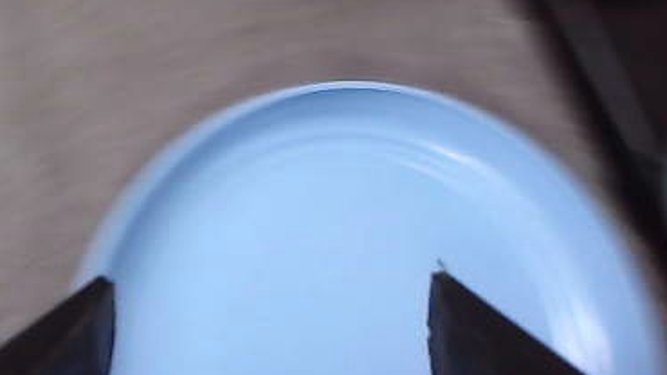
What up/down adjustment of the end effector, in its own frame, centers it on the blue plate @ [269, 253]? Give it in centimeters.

The TCP, moving up or down in the tool frame to center on the blue plate @ [269, 253], needs to go 8 cm down.

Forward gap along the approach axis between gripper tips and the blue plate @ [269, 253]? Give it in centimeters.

To be level with the blue plate @ [269, 253], the gripper must still advance 14 cm.

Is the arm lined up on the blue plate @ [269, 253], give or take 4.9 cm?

no

